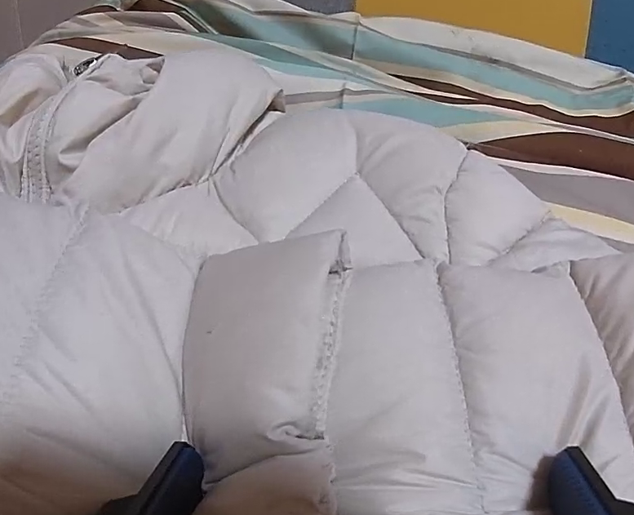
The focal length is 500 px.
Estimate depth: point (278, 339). About 10.6cm
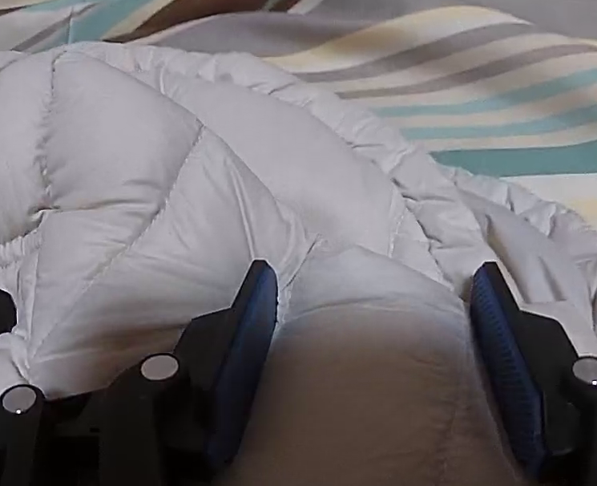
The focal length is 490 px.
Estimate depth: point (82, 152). About 11.7cm
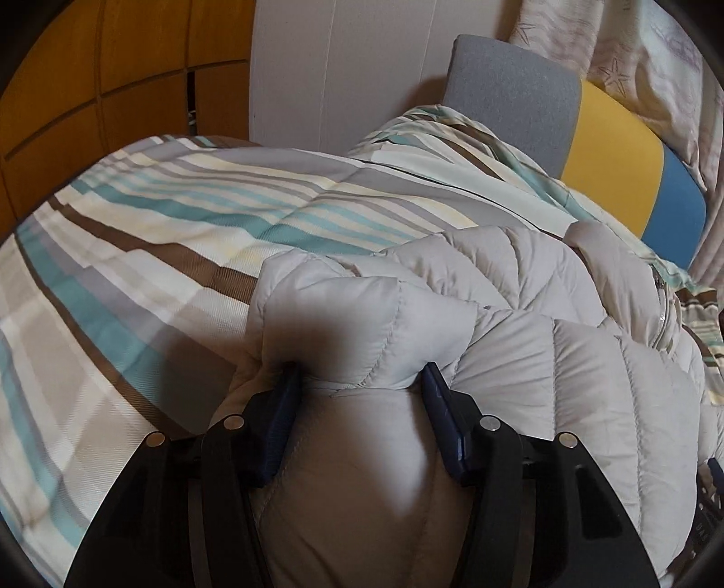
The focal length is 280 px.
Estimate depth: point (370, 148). About 38.2cm
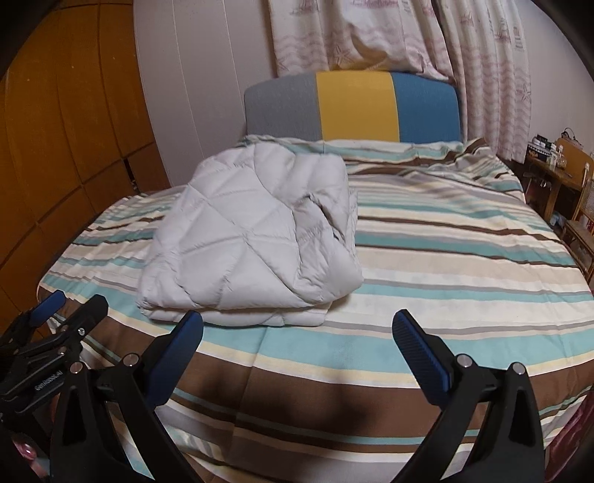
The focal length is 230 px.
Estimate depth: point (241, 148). About 38.8cm
